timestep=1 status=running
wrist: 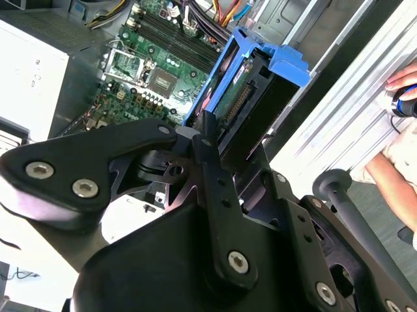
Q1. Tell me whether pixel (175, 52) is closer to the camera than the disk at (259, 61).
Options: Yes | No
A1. No

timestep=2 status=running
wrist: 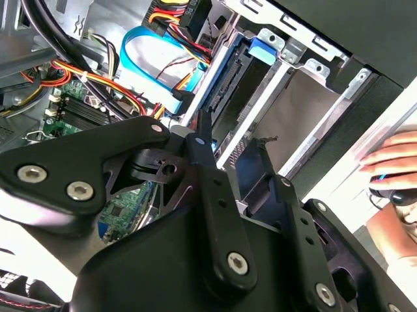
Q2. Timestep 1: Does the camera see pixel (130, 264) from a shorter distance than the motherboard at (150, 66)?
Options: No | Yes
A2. Yes

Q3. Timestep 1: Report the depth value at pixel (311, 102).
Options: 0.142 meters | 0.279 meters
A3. 0.279 meters

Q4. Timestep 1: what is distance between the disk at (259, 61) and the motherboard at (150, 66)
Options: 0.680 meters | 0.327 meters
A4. 0.327 meters

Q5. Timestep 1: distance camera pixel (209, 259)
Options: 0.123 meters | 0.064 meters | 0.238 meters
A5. 0.064 meters

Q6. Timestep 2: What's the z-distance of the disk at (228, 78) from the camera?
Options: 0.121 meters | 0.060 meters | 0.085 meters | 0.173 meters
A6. 0.173 meters

